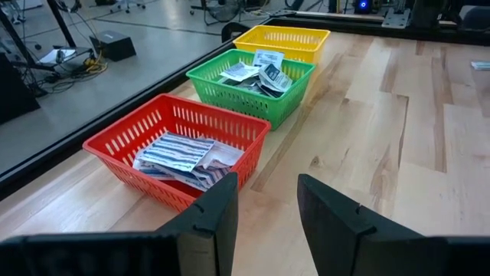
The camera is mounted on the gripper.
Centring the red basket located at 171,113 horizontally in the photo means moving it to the right.
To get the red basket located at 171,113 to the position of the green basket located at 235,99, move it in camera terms 80 mm right, 21 mm up and 18 mm forward.
